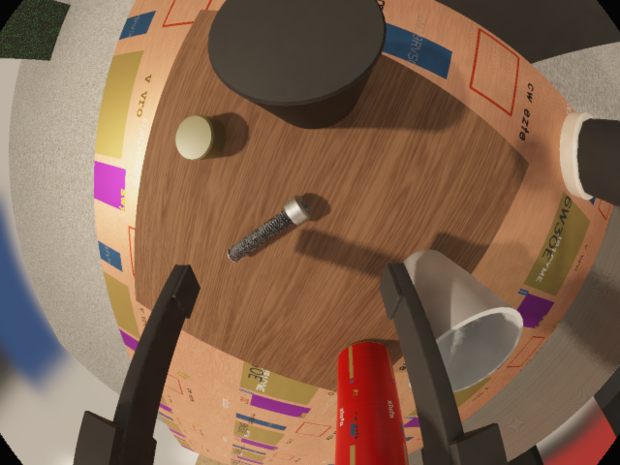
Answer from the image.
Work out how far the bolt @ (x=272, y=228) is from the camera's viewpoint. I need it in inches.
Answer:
6 inches
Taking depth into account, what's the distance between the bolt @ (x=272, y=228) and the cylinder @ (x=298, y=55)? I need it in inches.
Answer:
4 inches
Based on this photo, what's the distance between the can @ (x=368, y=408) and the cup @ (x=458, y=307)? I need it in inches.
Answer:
4 inches
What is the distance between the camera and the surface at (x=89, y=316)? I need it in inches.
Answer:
60 inches
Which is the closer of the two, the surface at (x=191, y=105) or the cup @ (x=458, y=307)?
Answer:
the cup @ (x=458, y=307)
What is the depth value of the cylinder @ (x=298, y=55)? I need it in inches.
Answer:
2 inches
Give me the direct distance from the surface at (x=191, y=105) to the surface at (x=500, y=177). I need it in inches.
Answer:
10 inches
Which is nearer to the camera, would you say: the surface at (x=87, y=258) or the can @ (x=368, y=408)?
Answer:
the can @ (x=368, y=408)
